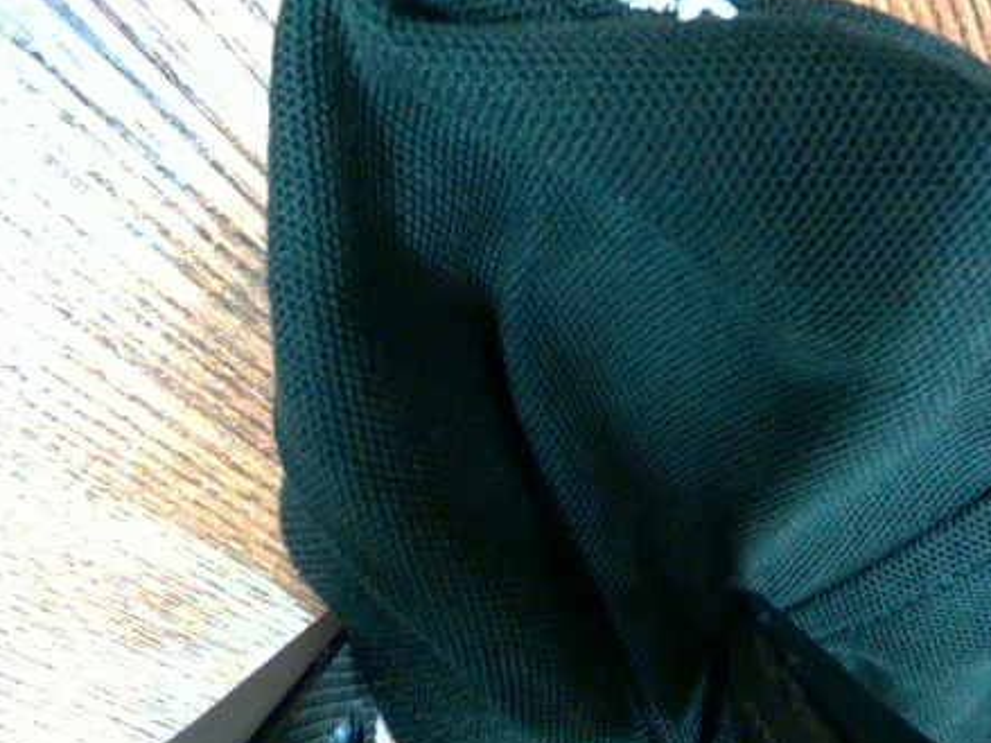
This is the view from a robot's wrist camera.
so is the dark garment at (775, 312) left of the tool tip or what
no
